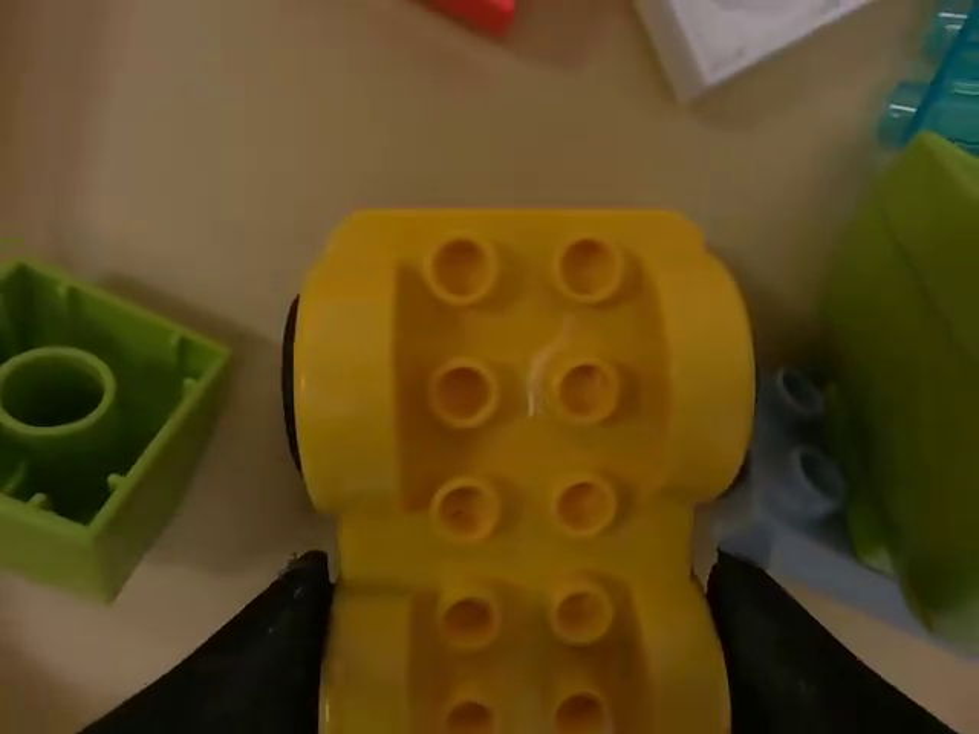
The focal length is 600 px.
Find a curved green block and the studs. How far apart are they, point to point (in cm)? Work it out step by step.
Curved green block: pixel (933, 352), depth ≈ 7.5 cm
Studs: pixel (585, 390), depth ≈ 6.6 cm
Offset in the image plane ≈ 4.6 cm
Depth offset = 7.5 − 6.6 = 0.9 cm
Total distance = √(offset in the image plane² + depth offset²) = √(4.6² + 0.9²) = 4.7 cm
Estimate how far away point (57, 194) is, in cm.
9.1
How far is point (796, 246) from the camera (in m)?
0.107
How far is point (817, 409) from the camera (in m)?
0.095
